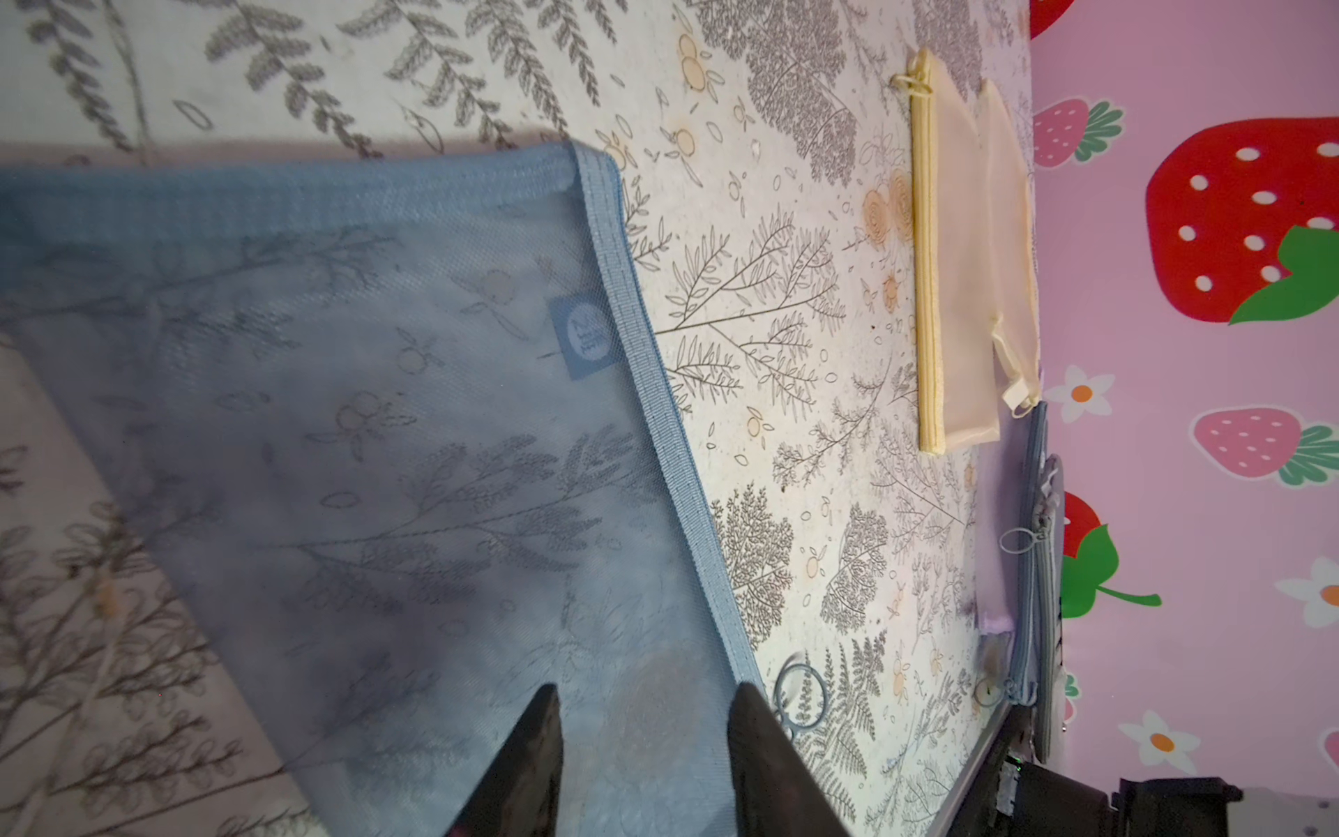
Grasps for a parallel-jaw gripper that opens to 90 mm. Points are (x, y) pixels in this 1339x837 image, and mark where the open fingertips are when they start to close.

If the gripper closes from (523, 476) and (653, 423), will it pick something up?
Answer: No

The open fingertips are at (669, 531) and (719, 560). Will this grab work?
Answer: No

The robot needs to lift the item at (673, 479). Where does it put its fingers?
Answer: [[653, 561], [723, 504]]

